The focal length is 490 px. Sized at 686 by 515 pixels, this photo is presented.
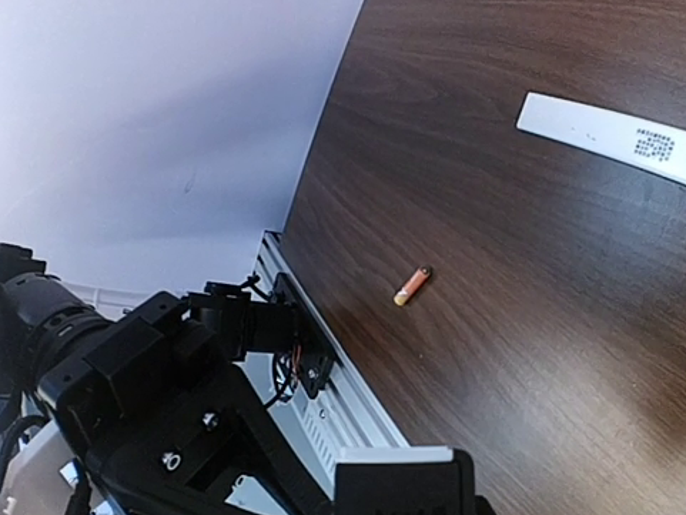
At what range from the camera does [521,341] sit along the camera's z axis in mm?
300

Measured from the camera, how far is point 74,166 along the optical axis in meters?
0.611

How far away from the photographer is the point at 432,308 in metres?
0.387

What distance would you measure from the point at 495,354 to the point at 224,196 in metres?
0.510

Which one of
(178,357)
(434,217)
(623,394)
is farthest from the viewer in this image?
(434,217)

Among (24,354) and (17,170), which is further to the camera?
(17,170)

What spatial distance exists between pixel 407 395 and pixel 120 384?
29.5 centimetres

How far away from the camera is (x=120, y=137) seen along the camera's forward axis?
2.026 ft

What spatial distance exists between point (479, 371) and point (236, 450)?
0.206m

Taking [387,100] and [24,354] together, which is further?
[387,100]

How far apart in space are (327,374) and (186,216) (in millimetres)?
342

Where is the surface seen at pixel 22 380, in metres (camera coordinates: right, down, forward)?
(-0.142, 0.052, 0.176)

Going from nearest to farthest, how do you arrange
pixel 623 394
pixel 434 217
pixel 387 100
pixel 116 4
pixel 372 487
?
pixel 372 487 → pixel 623 394 → pixel 434 217 → pixel 387 100 → pixel 116 4

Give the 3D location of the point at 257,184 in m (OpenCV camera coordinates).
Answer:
(-0.130, -0.109, 0.719)

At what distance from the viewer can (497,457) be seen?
0.986 feet

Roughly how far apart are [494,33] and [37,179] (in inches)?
24.20

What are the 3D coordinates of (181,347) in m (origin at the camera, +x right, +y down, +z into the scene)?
(-0.057, 0.031, 0.162)

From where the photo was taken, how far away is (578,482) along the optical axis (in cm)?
24.1

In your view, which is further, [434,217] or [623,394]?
[434,217]

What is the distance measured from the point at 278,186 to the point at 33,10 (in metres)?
0.450

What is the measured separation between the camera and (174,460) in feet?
0.480

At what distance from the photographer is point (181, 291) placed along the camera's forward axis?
0.760 m

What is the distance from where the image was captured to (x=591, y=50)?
273 millimetres
